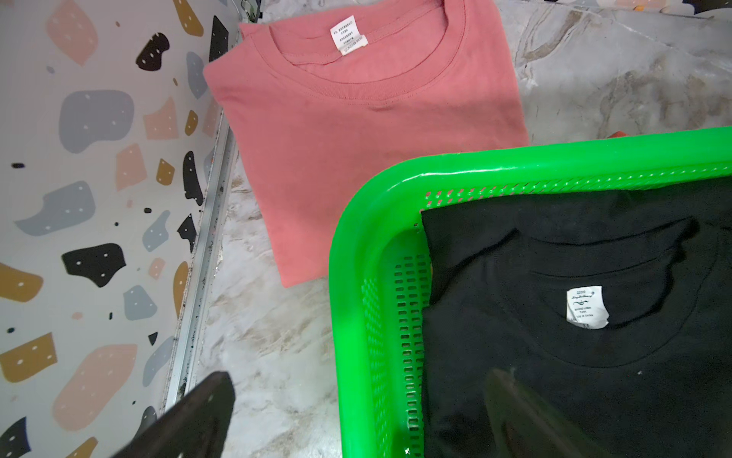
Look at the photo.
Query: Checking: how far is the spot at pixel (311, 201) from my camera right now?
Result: 25.0 centimetres
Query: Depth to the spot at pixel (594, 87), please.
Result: 27.0 centimetres
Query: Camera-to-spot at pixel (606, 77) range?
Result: 27.1 centimetres
